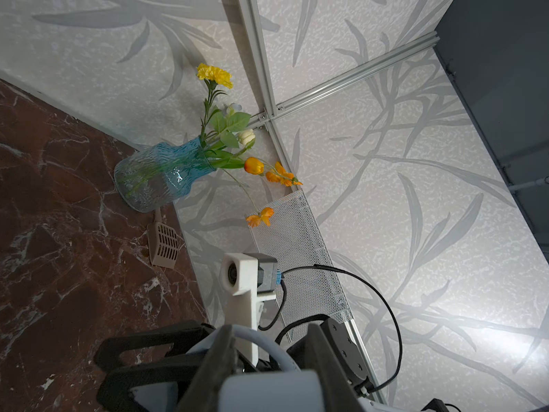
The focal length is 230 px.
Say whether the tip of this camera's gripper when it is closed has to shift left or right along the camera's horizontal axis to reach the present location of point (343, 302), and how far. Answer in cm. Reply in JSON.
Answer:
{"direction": "right", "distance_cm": 20.2}

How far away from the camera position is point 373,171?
2.446 feet

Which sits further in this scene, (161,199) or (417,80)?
(417,80)

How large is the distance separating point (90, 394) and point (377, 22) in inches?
35.76

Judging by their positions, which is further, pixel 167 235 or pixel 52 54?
pixel 167 235

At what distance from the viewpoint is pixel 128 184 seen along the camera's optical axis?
487 millimetres

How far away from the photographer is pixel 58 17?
0.33 metres

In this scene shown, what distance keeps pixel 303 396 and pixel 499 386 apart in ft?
3.10

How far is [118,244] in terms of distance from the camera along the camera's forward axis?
43.2 centimetres

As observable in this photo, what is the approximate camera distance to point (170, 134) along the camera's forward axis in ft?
2.24

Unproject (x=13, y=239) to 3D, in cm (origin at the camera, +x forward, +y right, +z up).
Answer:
(27.5, -31.8, -3.8)

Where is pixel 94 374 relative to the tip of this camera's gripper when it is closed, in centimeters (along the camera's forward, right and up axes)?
(21.3, -24.3, -16.4)

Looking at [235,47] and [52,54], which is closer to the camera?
[52,54]

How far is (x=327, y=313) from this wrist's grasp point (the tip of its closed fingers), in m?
0.65

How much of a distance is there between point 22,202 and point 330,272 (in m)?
0.66

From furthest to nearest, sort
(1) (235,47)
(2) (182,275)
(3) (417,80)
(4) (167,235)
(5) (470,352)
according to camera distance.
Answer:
(3) (417,80) > (5) (470,352) > (2) (182,275) > (4) (167,235) > (1) (235,47)

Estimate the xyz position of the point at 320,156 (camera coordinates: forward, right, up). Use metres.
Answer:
(0.768, 0.152, 0.153)

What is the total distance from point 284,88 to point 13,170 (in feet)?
2.05

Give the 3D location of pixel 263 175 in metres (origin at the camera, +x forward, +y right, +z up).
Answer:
(0.751, -0.036, 0.094)

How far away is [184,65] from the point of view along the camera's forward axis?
491 mm

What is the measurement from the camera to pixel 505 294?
66.8 centimetres

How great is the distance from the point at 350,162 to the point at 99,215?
0.68 m

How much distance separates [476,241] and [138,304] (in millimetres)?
894

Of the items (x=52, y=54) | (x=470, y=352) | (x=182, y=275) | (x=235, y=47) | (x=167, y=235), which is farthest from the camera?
(x=470, y=352)

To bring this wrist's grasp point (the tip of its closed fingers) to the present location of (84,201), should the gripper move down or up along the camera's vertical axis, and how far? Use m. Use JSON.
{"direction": "up", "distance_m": 0.058}

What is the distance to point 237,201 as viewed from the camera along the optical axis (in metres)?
0.78

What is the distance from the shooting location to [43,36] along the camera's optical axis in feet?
1.12
